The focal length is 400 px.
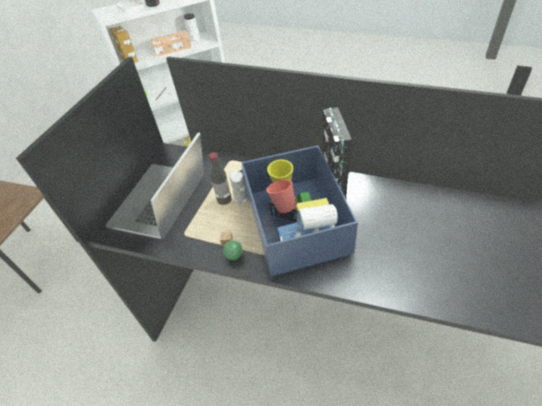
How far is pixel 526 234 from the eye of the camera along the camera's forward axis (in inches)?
53.45

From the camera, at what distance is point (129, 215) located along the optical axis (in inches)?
62.07

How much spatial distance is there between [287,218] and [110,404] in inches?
51.75

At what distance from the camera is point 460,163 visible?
5.662ft

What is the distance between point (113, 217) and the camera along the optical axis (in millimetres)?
1578

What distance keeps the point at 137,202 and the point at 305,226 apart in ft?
2.390

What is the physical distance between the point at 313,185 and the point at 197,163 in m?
0.468

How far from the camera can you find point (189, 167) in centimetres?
153.4

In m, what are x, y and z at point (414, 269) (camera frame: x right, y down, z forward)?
(0.484, 0.224, 1.309)

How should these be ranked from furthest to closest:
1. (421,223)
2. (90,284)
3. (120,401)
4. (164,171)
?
(90,284) → (120,401) → (164,171) → (421,223)

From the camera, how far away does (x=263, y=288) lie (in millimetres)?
2314

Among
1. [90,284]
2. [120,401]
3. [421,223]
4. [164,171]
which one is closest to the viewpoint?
[421,223]

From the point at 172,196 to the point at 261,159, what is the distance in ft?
1.140

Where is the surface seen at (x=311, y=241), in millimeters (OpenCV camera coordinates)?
(130, 121, 1258)

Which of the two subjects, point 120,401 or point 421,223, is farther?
point 120,401

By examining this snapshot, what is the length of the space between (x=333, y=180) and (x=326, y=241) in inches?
9.41

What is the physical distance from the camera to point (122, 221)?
156.0 cm

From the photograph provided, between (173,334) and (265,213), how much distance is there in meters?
1.057

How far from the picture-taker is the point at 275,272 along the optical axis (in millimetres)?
1334

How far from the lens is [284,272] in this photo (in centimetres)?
134.8

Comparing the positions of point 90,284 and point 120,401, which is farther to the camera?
point 90,284

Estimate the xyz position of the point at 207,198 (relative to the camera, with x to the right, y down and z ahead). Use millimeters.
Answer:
(-249, -18, 1614)
